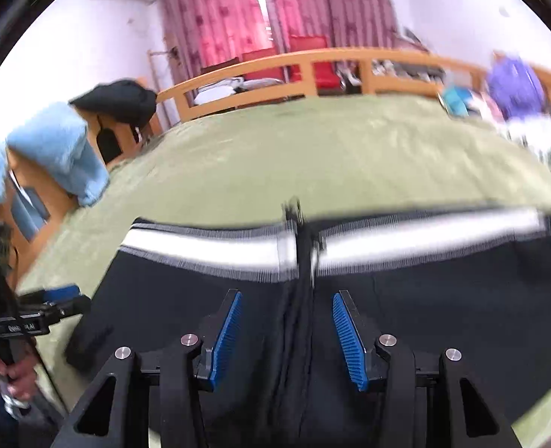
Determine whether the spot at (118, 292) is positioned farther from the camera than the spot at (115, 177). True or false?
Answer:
false
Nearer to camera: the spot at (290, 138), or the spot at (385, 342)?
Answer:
the spot at (385, 342)
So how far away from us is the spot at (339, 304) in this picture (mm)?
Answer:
approximately 103 mm
